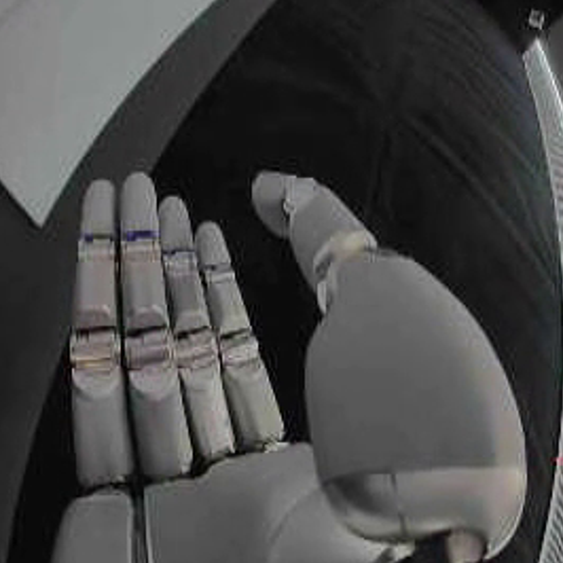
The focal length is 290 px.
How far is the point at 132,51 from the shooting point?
0.552 feet

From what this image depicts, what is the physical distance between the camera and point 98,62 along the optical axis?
0.142 m

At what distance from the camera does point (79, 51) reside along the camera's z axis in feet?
0.400

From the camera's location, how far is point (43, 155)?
13.1 cm

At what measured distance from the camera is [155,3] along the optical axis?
161 millimetres

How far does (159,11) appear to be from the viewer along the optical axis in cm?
17.1

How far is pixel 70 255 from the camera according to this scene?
0.713 ft

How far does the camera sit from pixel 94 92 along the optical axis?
0.152 metres

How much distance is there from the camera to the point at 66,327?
245 millimetres
